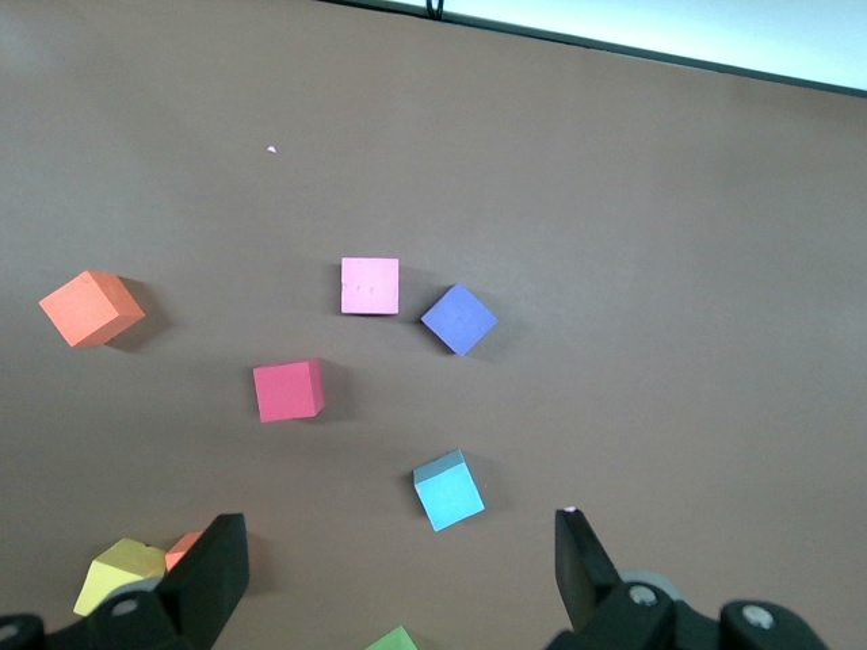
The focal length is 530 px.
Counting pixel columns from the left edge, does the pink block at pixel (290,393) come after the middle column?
no

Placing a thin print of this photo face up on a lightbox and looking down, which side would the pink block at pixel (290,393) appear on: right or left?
left

